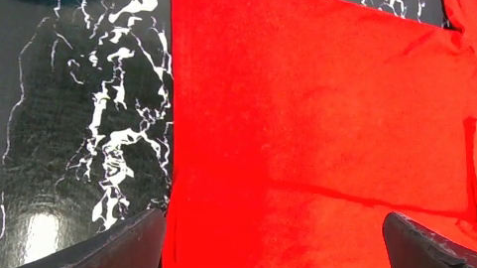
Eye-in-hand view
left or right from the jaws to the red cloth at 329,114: right
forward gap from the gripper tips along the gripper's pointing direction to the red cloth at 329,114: 24.0 cm
